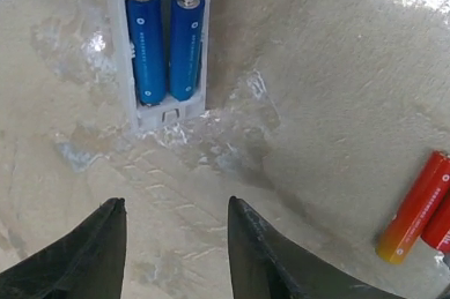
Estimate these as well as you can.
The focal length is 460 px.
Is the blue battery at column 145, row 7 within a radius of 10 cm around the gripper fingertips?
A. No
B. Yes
B
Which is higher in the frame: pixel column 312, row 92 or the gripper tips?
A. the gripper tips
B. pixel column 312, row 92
B
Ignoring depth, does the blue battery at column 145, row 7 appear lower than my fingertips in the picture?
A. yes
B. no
B
